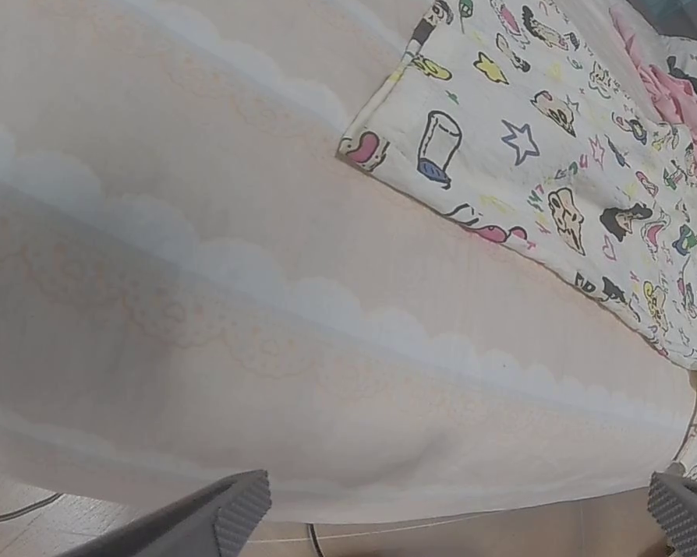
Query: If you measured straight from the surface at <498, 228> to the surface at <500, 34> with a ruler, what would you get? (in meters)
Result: 0.196 m
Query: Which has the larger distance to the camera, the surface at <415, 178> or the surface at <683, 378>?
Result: the surface at <683, 378>
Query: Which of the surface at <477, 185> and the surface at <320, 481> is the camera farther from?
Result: the surface at <477, 185>
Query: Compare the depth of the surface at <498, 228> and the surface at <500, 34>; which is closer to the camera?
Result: the surface at <498, 228>
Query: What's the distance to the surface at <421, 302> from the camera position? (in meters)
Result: 0.157 m
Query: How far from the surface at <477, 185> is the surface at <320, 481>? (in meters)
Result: 0.144 m
